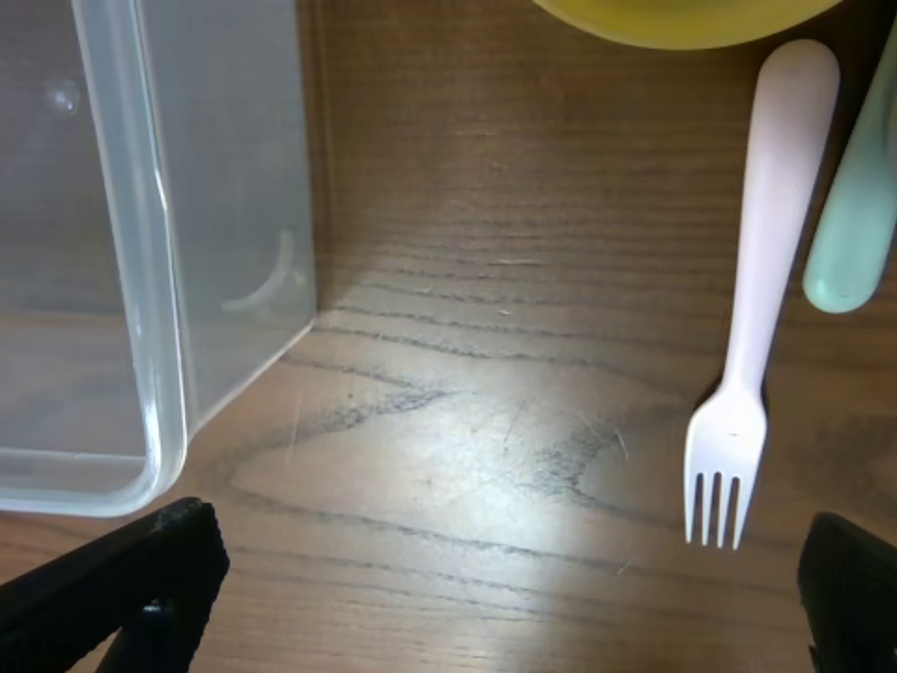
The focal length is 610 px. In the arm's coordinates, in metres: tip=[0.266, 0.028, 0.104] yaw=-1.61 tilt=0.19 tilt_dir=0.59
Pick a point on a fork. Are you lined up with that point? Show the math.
Fork: pixel (800, 71)
Where the gripper would land: (543, 342)
Gap right in the picture ~ 0.070 m
Gap up in the picture ~ 0.084 m
Picture right, in the arm's axes = (cos(yaw), sin(yaw)) = (cos(-1.61), sin(-1.61)) = (-0.039, -0.999)
Picture up, in the arm's axes = (-sin(yaw), cos(yaw)) = (0.999, -0.039)
Move = gap right * picture right + gap up * picture up = 0.070 * (-0.039, -0.999) + 0.084 * (0.999, -0.039) = (0.081, -0.073) m
Target = tip + move = (0.266, 0.028) + (0.081, -0.073) = (0.347, -0.045) m
Length of the move = sqrt(0.081**2 + (-0.073)**2) = 0.109 m
Lined up (within 0.02 m)? 0.109 >= 0.02, so no
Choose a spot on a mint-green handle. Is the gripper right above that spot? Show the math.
Mint-green handle: pixel (854, 232)
Where the gripper would land: (543, 342)
Gap right in the picture ~ 0.090 m
Gap up in the picture ~ 0.041 m
Picture right, in the arm's axes = (cos(yaw), sin(yaw)) = (cos(-1.61), sin(-1.61)) = (-0.039, -0.999)
Picture up, in the arm's axes = (-sin(yaw), cos(yaw)) = (0.999, -0.039)
Move = gap right * picture right + gap up * picture up = 0.090 * (-0.039, -0.999) + 0.041 * (0.999, -0.039) = (0.037, -0.092) m
Target = tip + move = (0.266, 0.028) + (0.037, -0.092) = (0.303, -0.064) m
Length of the move = sqrt(0.037**2 + (-0.092)**2) = 0.099 m
Lined up (within 0.02 m)? 0.099 >= 0.02, so no
